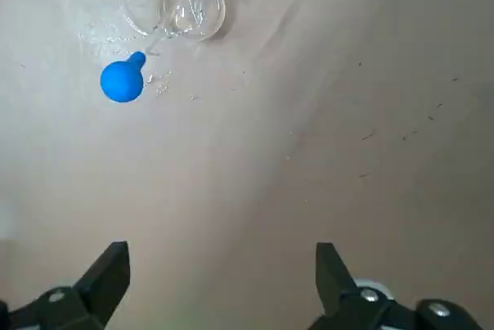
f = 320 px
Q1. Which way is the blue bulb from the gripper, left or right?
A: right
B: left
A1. B

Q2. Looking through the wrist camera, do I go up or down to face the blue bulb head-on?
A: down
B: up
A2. B

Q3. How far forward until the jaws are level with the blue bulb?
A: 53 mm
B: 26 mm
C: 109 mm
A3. C

